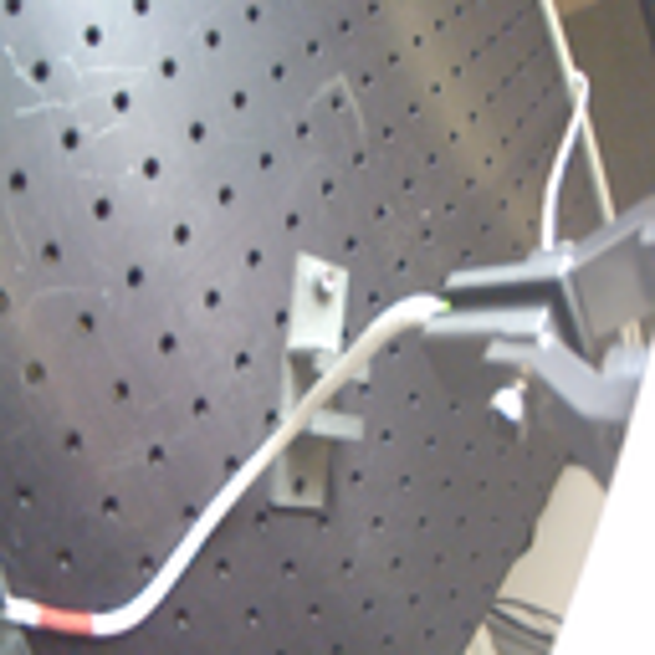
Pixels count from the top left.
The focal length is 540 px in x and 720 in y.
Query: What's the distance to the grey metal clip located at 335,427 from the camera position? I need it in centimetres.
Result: 23 cm
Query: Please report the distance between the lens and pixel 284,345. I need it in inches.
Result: 10 in
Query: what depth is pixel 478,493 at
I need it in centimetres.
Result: 33 cm
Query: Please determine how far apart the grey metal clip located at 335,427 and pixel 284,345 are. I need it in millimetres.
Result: 39 mm
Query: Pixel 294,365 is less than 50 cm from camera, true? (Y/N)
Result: Y
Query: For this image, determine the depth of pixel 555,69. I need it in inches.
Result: 16 in
